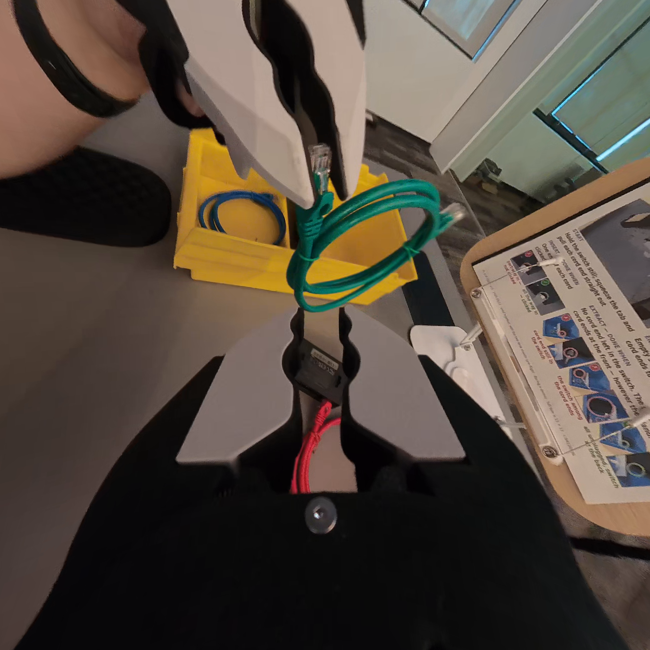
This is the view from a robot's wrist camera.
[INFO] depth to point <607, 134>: 141.3in
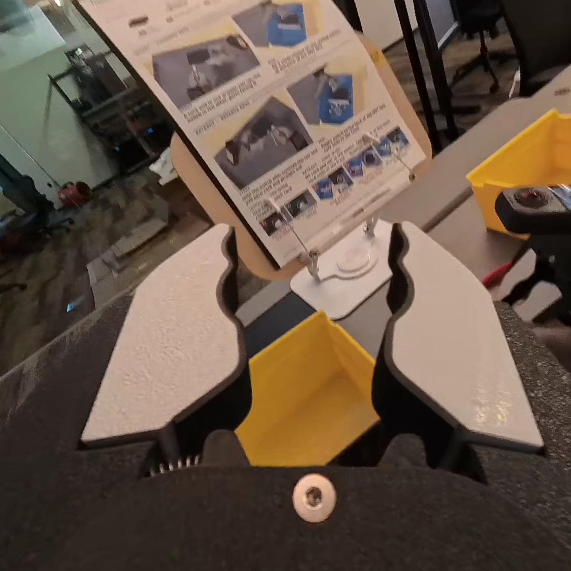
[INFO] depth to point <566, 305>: 11.8in
